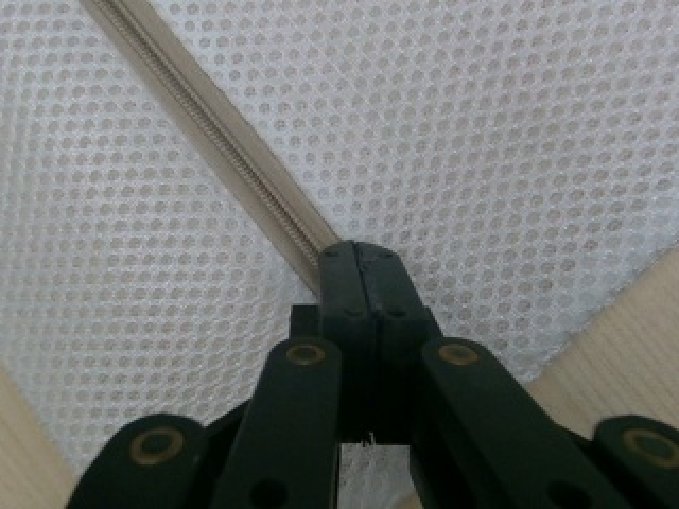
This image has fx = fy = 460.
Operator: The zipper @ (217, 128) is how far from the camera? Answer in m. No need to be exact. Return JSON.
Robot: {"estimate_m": 0.12}
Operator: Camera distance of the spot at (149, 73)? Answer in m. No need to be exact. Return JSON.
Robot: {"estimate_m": 0.12}
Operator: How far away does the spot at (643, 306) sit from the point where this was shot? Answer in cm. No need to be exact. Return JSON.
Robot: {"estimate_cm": 11}
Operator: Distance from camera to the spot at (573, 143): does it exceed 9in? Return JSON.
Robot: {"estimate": false}
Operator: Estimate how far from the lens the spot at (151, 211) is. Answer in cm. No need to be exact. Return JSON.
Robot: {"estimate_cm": 12}
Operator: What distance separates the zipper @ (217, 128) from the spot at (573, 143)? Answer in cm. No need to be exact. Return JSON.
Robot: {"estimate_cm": 9}
